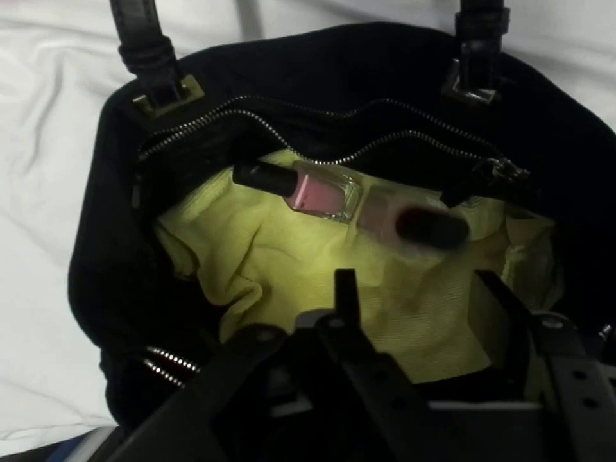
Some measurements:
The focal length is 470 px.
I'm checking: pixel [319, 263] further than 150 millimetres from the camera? yes
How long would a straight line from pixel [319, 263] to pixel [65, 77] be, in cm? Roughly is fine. 22
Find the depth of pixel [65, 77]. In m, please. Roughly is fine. 0.34
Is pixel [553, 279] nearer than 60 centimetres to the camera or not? yes
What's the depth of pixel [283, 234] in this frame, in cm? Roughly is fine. 34
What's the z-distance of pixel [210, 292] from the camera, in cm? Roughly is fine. 35
